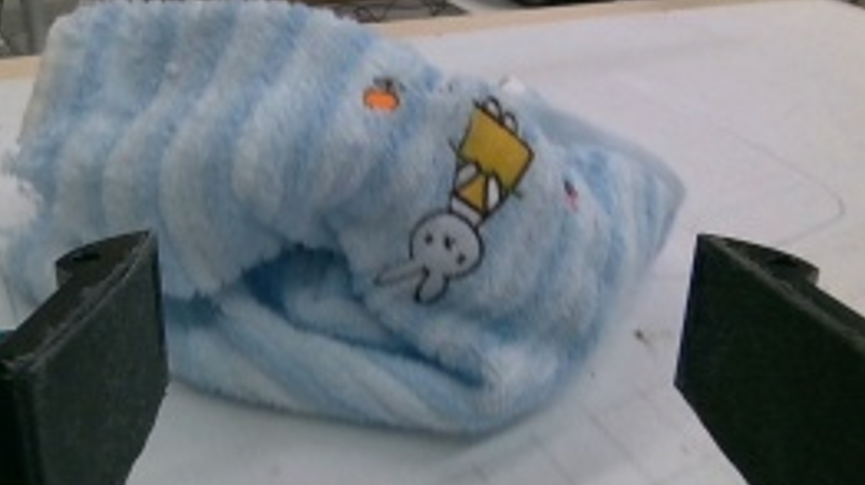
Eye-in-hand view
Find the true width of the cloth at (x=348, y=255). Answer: 99 mm
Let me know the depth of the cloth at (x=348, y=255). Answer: 183 mm
